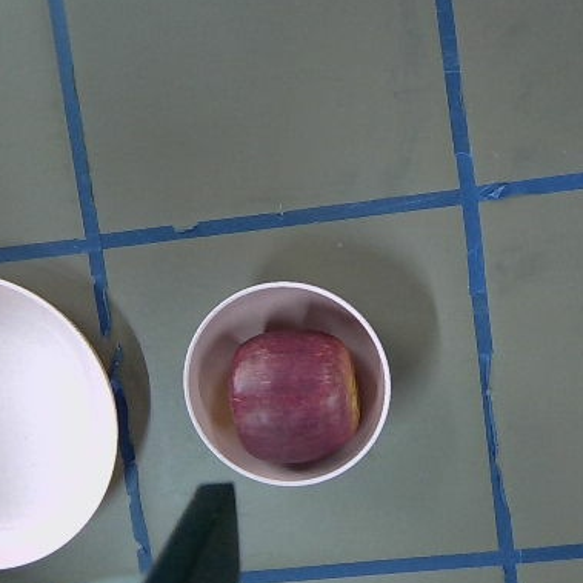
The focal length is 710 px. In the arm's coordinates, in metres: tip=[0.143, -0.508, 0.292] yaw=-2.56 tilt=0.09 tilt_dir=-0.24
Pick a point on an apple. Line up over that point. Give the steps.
Apple: at (293, 379)
Where the gripper would land: (450, 313)
Error right in the picture ≈ -0.089 m
Error up in the picture ≈ -0.029 m
Picture right, in the arm's axes = (cos(yaw), sin(yaw)) = (cos(-2.56), sin(-2.56)) = (-0.836, -0.549)
Picture up, in the arm's axes = (-sin(yaw), cos(yaw)) = (0.549, -0.836)
Move = error right × picture right + error up × picture up = -0.089 × (-0.836, -0.549) + (-0.029) × (0.549, -0.836) = (0.058, 0.073) m
Goal = tip + move = (0.143, -0.508) + (0.058, 0.073) = (0.201, -0.435) m
Distance to move = √(0.058² + 0.073²) = 0.093 m
Lined up before moving (within 0.02 m)? 0.093 ≥ 0.02, so no
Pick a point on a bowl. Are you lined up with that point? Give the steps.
Bowl: at (286, 305)
Where the gripper would land: (450, 313)
Error right in the picture ≈ -0.099 m
Error up in the picture ≈ 0.009 m
Picture right, in the arm's axes = (cos(yaw), sin(yaw)) = (cos(-2.56), sin(-2.56)) = (-0.836, -0.549)
Picture up, in the arm's axes = (-sin(yaw), cos(yaw)) = (0.549, -0.836)
Move = error right × picture right + error up × picture up = -0.099 × (-0.836, -0.549) + 0.009 × (0.549, -0.836) = (0.088, 0.047) m
Goal = tip + move = (0.143, -0.508) + (0.088, 0.047) = (0.231, -0.461) m
Distance to move = √(0.088² + 0.047²) = 0.100 m
Lined up (within 0.02 m)? 0.100 ≥ 0.02, so no
